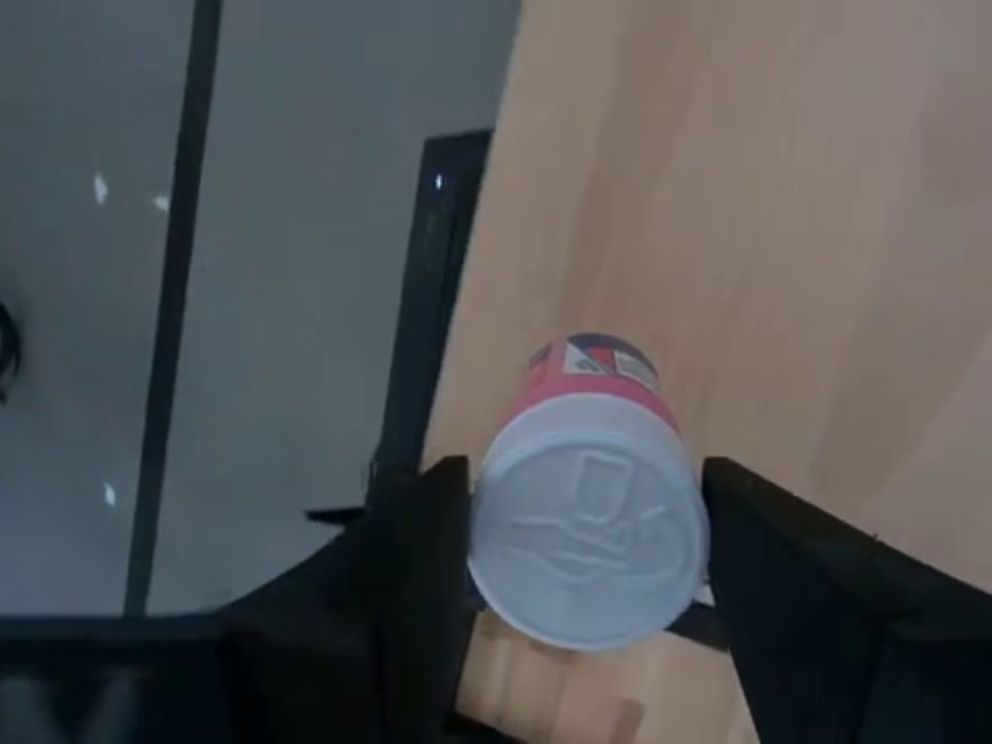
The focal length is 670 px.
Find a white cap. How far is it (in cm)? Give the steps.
Position in the image: (592, 517)
Edges: (578, 647), (603, 396)
Size in the image = √((603 − 578)² + (647 − 396)²) = 252 px
True size ≈ 3.8 cm
Distance = focal length × true size ÷ size in the image = 670 × 3.8 ÷ 252 = 10.1 cm
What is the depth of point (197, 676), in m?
0.034
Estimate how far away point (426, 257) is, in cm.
74.8
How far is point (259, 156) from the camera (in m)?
1.281
